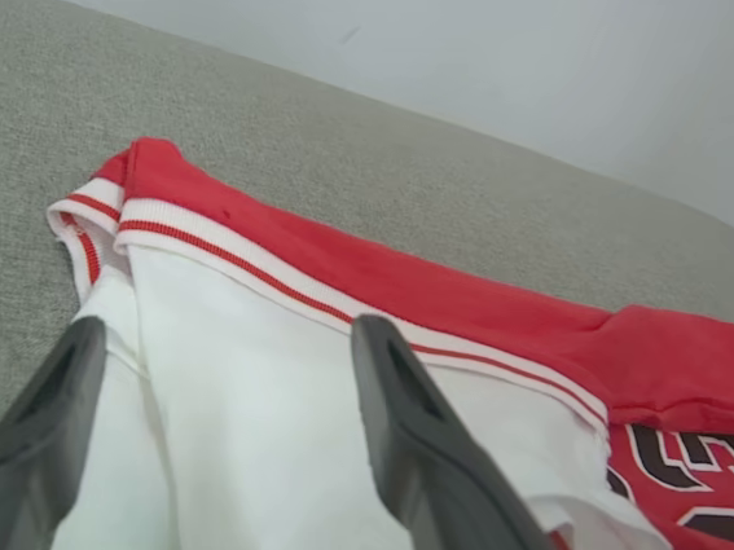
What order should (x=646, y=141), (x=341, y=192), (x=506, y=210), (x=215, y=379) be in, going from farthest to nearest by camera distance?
(x=646, y=141), (x=506, y=210), (x=341, y=192), (x=215, y=379)

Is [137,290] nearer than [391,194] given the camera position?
Yes

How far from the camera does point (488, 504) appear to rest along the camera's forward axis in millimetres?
72

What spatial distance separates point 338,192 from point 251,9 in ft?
1.09

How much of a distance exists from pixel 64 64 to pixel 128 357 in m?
0.17

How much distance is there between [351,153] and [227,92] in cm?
7.1

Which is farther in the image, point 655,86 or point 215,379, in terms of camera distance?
point 655,86

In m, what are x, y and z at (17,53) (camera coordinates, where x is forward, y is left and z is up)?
(0.241, 0.146, 0.096)

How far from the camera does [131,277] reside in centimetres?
16.5

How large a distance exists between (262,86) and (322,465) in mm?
253

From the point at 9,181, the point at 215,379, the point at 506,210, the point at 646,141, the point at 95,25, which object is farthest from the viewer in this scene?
the point at 646,141

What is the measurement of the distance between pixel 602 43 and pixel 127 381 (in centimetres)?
67.0

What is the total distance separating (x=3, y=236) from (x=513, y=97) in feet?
2.01

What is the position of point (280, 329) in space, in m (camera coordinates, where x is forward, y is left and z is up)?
(0.180, 0.025, -0.016)

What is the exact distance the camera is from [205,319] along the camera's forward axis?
0.543ft

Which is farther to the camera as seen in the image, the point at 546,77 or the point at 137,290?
the point at 546,77

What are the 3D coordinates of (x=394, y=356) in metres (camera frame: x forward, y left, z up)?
(0.094, -0.004, -0.012)

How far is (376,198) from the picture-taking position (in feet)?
0.97

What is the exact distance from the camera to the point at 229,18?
536 mm

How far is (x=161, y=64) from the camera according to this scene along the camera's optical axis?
310 millimetres

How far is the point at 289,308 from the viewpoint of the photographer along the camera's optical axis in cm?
18.8

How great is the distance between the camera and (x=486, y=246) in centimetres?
31.7

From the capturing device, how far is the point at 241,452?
143 millimetres
